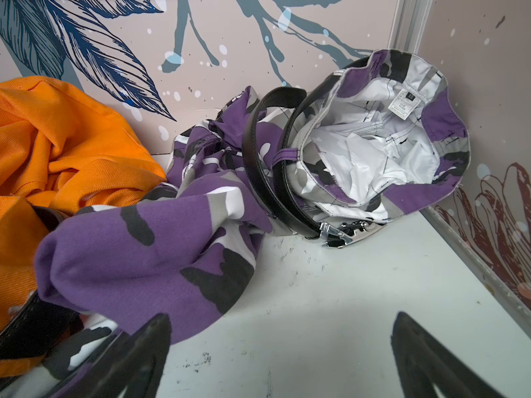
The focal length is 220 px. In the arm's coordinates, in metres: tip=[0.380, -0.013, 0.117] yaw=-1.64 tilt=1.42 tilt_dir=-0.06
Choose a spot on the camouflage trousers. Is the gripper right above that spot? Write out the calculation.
Camouflage trousers: at (143, 248)
Spot straight below the gripper: below the picture
Error right in the picture: about -0.086 m
Error up in the picture: about 0.046 m
Picture right, in the arm's axes = (cos(yaw), sin(yaw)) = (cos(-1.64), sin(-1.64)) = (-0.069, -0.998)
Picture up, in the arm's axes = (-sin(yaw), cos(yaw)) = (0.998, -0.069)
Move = error right * picture right + error up * picture up = -0.086 * (-0.069, -0.998) + 0.046 * (0.998, -0.069) = (0.052, 0.083) m
Goal = tip + move = (0.380, -0.013) + (0.052, 0.083) = (0.432, 0.070) m
Length of the move = sqrt(0.052^2 + 0.083^2) = 0.098 m
Lined up (within 0.02 m)? 0.098 >= 0.02, so no
